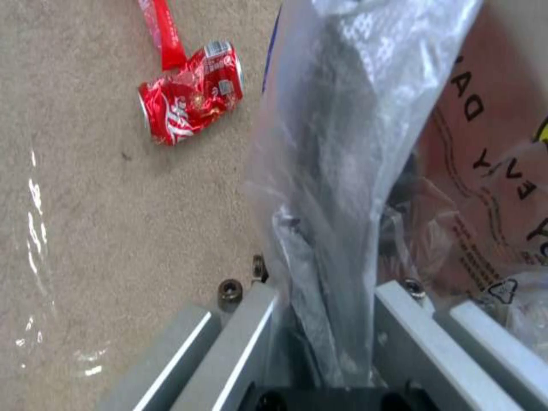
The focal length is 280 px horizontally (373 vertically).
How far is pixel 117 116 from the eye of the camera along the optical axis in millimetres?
345

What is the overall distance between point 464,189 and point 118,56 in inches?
15.06

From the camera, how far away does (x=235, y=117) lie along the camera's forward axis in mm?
397

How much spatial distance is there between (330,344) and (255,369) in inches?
1.15

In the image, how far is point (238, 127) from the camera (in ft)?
1.305

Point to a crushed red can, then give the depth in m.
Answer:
(191,94), 0.351 m

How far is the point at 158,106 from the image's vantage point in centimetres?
33.2

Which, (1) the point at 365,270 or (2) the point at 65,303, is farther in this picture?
(2) the point at 65,303

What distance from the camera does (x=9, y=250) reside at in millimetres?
306

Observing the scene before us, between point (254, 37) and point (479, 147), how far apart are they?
344 millimetres

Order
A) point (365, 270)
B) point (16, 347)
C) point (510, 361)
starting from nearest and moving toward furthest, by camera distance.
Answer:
point (510, 361) → point (365, 270) → point (16, 347)

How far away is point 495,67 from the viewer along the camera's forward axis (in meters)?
0.134

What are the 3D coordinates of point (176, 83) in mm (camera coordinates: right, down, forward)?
(-119, -108, 339)

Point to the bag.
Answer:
(342,172)

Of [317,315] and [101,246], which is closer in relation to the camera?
[317,315]

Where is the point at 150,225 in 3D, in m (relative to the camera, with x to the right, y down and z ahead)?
(-0.158, 0.023, 0.354)

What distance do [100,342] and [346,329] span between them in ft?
1.144

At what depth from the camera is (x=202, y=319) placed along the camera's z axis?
0.081m

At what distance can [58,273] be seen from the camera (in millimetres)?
321
